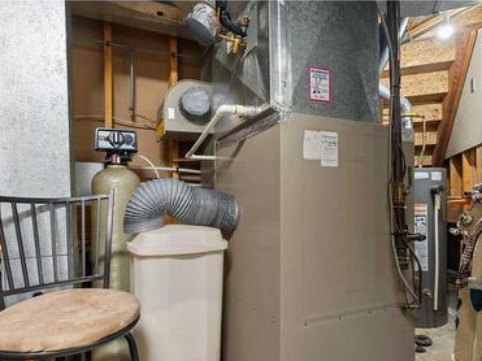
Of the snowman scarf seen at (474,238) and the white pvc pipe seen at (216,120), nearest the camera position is the white pvc pipe.
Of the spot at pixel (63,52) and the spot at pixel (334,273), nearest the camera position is the spot at pixel (334,273).
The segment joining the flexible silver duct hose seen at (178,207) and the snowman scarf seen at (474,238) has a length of one hundred forty-six centimetres.
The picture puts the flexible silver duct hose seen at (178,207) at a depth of one hundred thirty-eight centimetres.
